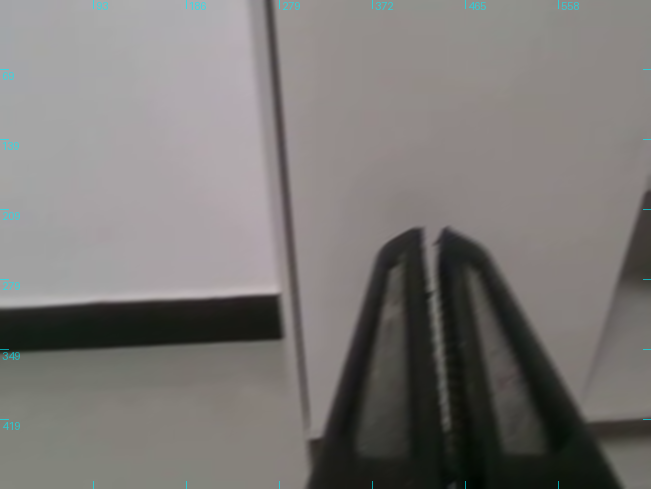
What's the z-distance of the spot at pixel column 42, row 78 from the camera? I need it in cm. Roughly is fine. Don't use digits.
sixty-two centimetres
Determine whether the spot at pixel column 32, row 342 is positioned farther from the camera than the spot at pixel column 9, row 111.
yes
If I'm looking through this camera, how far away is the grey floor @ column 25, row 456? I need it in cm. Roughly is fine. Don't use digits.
seventy centimetres
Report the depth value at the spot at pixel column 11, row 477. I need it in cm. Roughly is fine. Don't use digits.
sixty-eight centimetres
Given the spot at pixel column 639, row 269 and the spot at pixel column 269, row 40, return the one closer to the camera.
the spot at pixel column 269, row 40
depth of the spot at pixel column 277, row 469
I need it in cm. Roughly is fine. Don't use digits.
sixty-seven centimetres
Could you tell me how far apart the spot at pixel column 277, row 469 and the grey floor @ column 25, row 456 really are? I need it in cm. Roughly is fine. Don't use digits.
twenty-five centimetres
